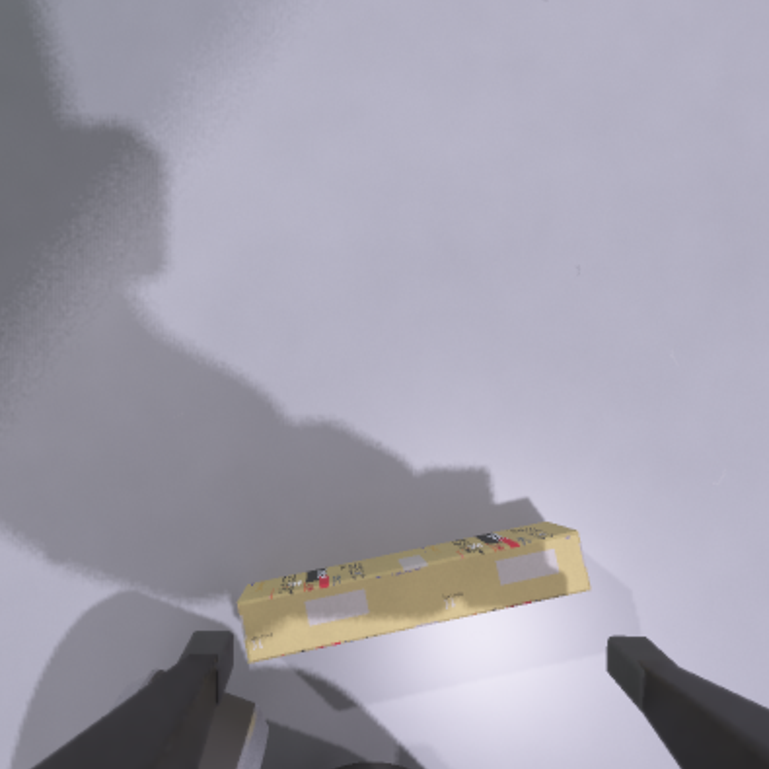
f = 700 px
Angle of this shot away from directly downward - 8 deg
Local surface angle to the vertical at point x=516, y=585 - 90 deg
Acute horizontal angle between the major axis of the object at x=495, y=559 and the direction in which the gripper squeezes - 12 deg
